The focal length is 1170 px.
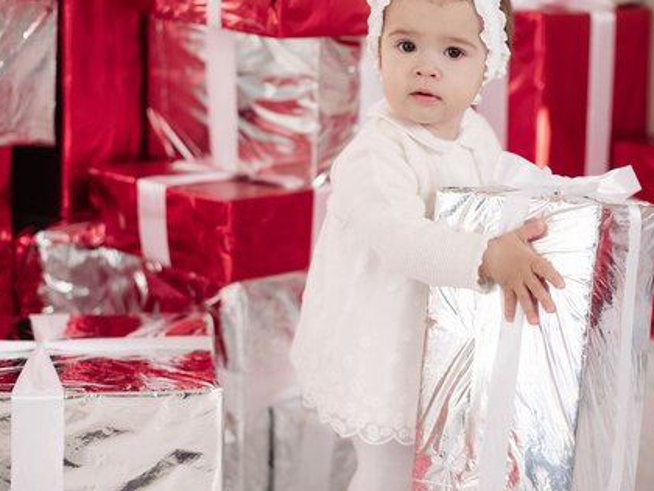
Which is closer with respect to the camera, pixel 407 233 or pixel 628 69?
pixel 407 233

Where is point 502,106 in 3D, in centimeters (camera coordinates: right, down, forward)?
(28, -22, 183)

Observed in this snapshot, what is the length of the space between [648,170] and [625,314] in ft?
2.38

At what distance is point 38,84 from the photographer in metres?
1.71

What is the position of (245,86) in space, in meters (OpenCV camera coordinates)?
(-0.12, -0.23, 1.70)

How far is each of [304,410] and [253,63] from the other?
50 centimetres

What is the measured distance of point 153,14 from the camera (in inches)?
71.3

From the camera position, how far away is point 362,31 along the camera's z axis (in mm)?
1614

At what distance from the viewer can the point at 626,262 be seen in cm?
113

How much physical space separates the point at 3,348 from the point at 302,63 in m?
0.56

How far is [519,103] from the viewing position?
183cm

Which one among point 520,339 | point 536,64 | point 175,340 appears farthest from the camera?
point 536,64

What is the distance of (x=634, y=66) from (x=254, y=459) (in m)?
0.89

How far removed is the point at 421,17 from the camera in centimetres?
129

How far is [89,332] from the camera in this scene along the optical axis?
56.7 inches

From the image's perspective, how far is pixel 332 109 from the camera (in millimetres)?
1638

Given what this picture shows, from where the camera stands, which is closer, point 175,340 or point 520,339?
point 520,339

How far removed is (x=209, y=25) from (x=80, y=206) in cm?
37

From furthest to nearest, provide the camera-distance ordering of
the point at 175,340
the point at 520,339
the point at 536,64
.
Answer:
the point at 536,64
the point at 175,340
the point at 520,339

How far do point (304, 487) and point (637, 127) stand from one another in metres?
0.83

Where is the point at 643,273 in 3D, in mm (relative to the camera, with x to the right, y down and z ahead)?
(319, 28, 1162)

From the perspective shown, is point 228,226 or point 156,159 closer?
point 228,226

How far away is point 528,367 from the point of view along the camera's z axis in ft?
3.73
